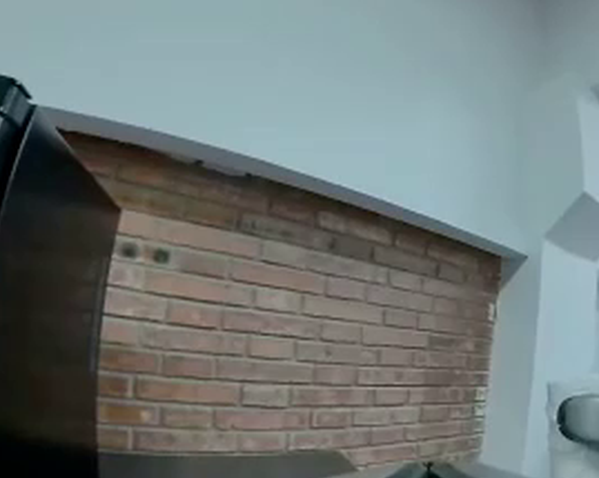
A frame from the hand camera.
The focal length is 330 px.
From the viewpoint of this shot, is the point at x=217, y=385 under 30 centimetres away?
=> no
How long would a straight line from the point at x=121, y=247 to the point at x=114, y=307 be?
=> 12.8 centimetres
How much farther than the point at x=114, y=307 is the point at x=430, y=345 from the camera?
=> 19.5 centimetres
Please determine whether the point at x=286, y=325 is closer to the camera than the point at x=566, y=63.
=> yes
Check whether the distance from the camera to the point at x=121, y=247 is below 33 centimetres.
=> no
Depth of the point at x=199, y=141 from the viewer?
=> 72.7 centimetres
